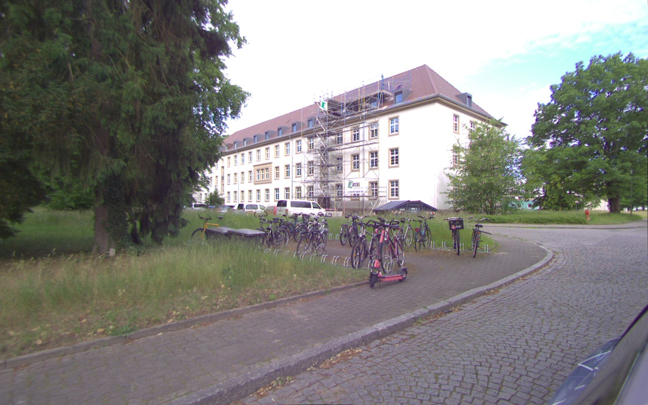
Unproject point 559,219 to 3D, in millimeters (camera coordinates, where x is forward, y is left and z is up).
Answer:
(26248, -18798, -1605)

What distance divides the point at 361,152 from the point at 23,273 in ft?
123

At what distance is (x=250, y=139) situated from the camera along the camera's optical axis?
2583 inches

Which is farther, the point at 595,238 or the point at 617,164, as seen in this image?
the point at 617,164

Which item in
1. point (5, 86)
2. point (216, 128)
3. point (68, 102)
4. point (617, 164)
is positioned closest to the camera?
point (5, 86)

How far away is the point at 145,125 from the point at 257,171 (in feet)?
173

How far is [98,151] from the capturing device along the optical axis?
23.5 feet

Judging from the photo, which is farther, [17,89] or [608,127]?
[608,127]

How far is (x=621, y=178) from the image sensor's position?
31.9m

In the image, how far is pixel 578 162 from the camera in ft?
126

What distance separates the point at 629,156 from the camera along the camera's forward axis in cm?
3379

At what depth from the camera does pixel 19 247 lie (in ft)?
32.5

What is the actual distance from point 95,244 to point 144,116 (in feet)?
12.8

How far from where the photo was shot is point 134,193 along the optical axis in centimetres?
845

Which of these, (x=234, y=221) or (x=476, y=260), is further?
(x=234, y=221)

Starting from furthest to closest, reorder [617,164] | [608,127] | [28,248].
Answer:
1. [608,127]
2. [617,164]
3. [28,248]

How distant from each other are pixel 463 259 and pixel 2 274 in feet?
33.4

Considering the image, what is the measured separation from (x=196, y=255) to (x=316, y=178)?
41.0 metres

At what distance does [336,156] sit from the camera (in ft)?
147

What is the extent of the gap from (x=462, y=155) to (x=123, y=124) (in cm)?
3006

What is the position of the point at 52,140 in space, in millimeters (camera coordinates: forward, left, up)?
(5842, 4653, 969)

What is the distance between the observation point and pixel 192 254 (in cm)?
708

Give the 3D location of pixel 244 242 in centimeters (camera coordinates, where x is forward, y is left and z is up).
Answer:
(785, 175, -99)
